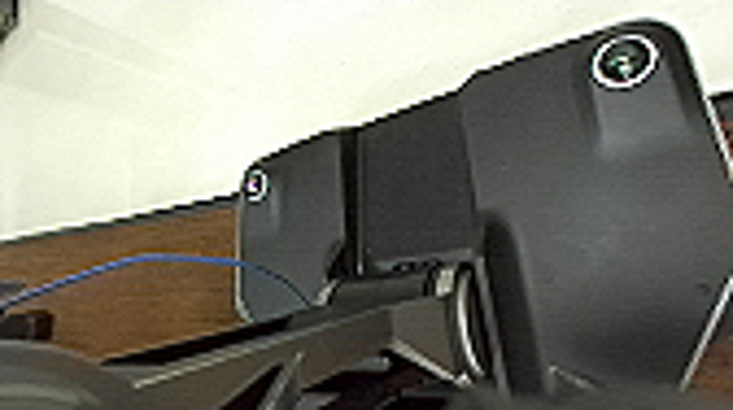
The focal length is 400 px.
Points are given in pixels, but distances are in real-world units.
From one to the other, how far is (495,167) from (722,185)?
20.0cm

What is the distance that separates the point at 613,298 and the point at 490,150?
0.649 ft

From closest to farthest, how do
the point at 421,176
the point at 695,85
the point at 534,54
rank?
the point at 695,85, the point at 534,54, the point at 421,176

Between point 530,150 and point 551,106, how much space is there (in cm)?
5.3

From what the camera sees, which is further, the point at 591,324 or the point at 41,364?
the point at 591,324

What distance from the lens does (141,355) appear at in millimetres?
216

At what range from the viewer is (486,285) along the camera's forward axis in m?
0.40

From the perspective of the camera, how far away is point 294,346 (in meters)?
0.23

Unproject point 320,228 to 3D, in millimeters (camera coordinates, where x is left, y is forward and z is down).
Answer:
(67, 588, 36)

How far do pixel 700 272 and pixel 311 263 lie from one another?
1.459 feet

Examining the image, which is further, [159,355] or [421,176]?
[421,176]

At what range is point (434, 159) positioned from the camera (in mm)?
545

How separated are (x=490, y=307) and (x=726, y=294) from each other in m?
0.19

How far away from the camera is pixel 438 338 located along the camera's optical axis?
0.35 meters

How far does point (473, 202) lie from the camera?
491 mm

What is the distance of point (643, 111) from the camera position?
39.1cm

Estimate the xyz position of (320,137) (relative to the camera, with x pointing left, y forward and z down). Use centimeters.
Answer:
(7.1, 62.2, -10.6)

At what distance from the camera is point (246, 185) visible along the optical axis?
0.68 metres

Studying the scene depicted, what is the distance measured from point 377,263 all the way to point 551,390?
0.848ft

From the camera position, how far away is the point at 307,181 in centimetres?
62.2

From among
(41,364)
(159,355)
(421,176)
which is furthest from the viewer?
(421,176)

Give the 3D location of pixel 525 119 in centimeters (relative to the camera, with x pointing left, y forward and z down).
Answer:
(-18.2, 44.8, -9.6)

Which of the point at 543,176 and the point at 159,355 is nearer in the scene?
the point at 159,355
